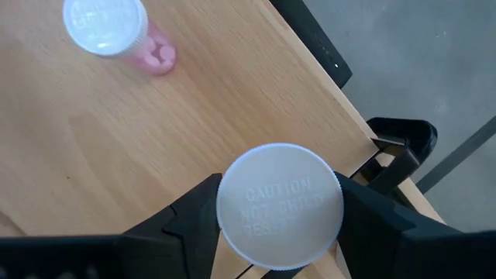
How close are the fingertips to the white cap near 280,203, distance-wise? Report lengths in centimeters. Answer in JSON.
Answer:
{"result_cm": 2.1}
